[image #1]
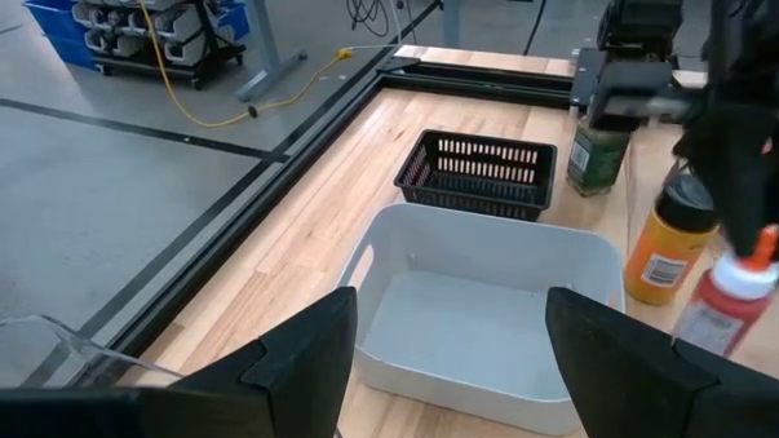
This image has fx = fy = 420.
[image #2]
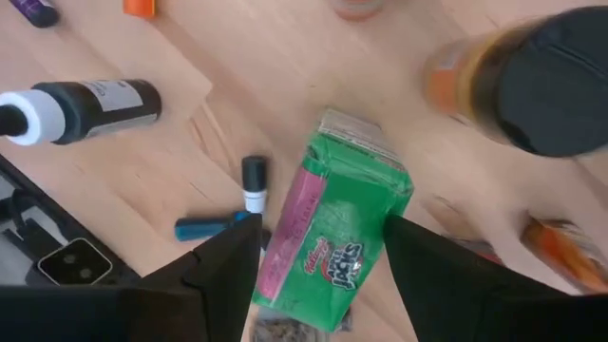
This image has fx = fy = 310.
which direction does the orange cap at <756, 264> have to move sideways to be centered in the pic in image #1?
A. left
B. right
A. left
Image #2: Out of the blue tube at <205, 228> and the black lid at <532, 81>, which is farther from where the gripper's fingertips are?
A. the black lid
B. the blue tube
B. the blue tube
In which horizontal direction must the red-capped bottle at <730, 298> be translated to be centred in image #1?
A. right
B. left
B. left
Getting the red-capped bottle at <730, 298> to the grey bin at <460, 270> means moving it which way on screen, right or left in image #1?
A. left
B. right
A. left
